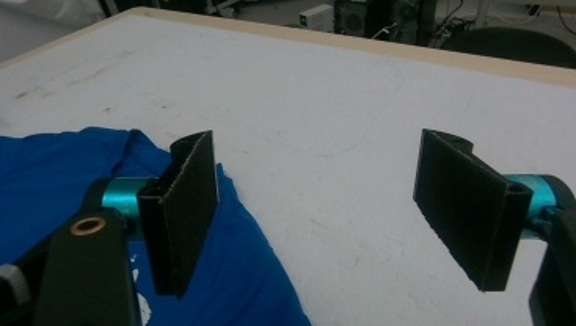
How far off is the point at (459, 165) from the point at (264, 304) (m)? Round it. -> 0.15
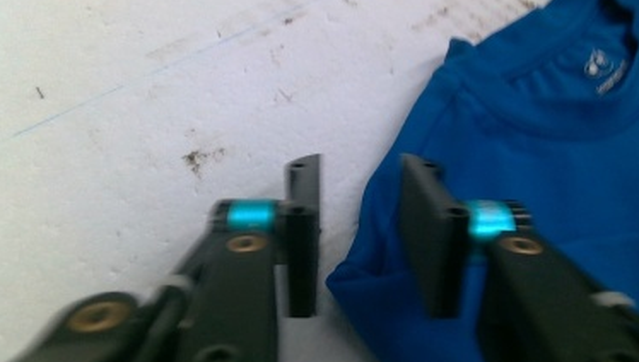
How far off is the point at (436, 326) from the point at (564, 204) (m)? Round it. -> 0.07
